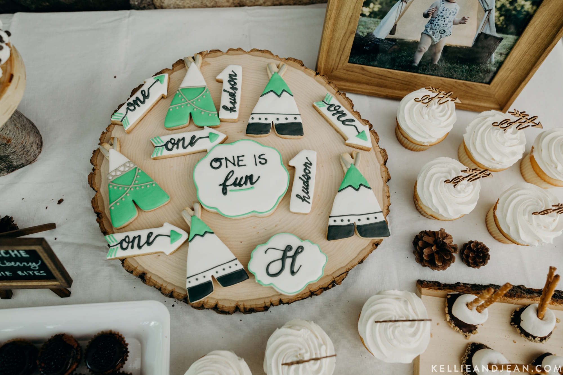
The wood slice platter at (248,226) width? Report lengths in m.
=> 0.331 meters
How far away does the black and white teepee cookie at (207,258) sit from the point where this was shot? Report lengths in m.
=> 0.391 meters
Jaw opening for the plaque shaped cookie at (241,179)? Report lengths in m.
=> 0.105 meters
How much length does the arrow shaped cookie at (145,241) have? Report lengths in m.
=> 0.082 meters
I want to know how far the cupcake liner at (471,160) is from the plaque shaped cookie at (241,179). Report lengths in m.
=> 0.304 meters
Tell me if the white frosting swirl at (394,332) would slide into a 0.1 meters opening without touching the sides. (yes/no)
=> yes
